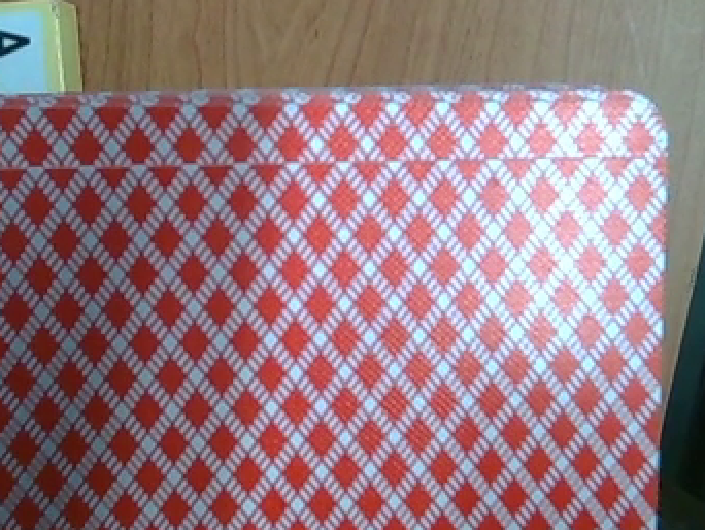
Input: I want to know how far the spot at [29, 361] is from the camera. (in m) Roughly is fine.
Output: 0.06 m
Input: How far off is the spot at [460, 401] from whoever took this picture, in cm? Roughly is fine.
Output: 7 cm
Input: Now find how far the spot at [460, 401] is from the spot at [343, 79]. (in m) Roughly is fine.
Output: 0.18 m
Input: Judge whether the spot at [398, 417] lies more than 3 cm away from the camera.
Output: yes
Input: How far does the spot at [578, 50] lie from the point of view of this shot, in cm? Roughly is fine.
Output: 23 cm
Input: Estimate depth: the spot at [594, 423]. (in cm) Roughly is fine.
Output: 7 cm
